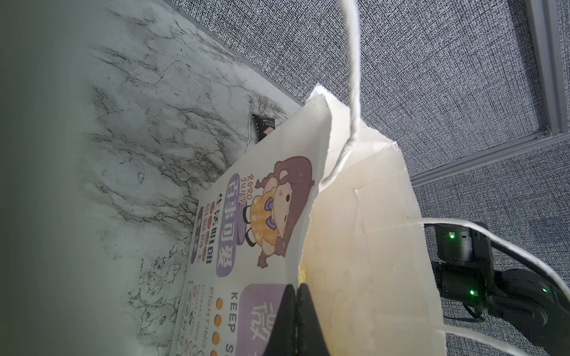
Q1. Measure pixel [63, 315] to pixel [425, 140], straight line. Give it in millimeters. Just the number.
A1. 915

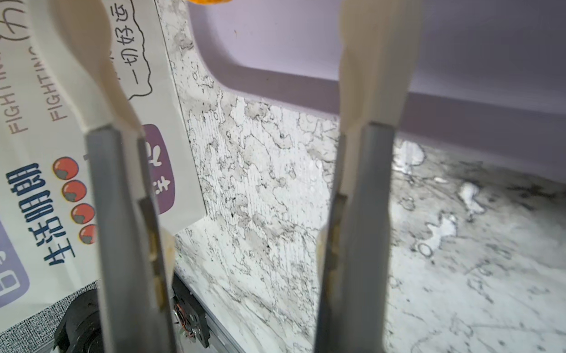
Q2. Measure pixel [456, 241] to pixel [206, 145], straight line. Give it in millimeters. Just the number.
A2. 168

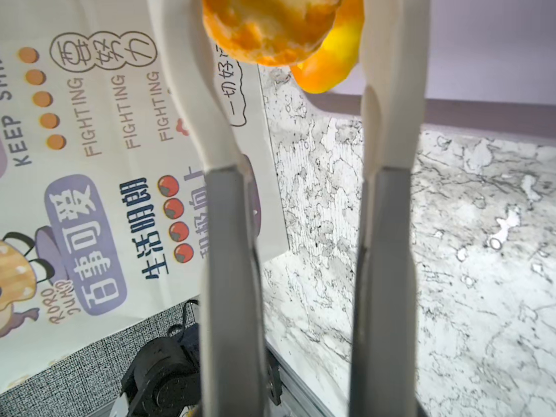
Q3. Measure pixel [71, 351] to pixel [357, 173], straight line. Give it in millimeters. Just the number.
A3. 220

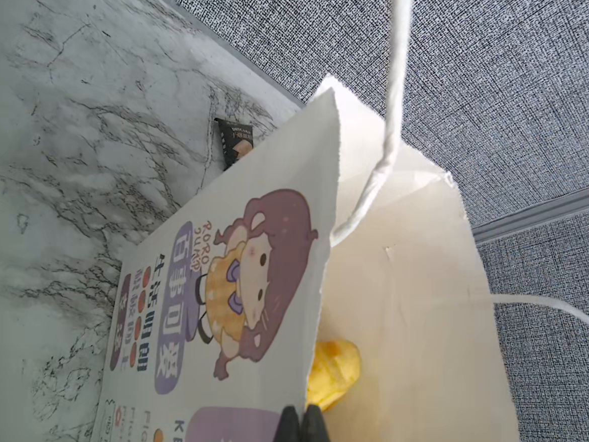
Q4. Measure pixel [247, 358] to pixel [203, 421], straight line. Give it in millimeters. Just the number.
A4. 35

